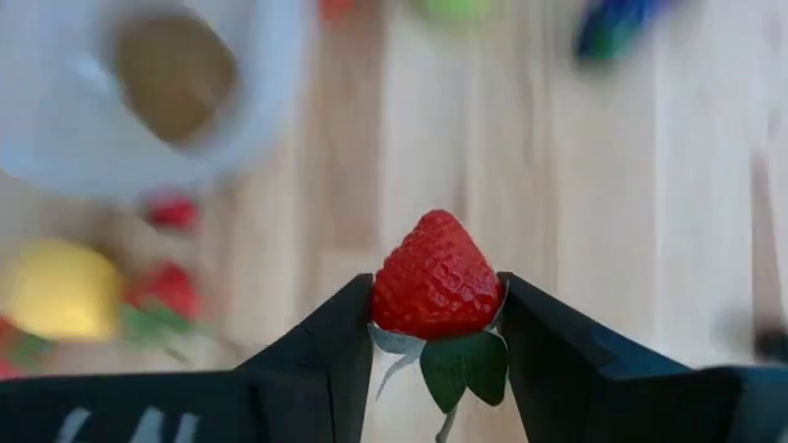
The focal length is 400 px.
If a plate must go to the right of both the brown kiwi and the strawberry at (x=436, y=291) in the image, which one must it go beside, the brown kiwi or the strawberry at (x=436, y=291)?
the strawberry
Turn this photo 90° to the right: does the strawberry at (x=436, y=291) end up below or above the brown kiwi?
below
Suppose the strawberry at (x=436, y=291) and the brown kiwi were aligned directly in front of the lens, one behind the other. Which would hide the other, the brown kiwi or the strawberry at (x=436, y=291)?
the strawberry
If the camera fired its flash, would the brown kiwi catch more of that light than the strawberry at (x=436, y=291)?
no
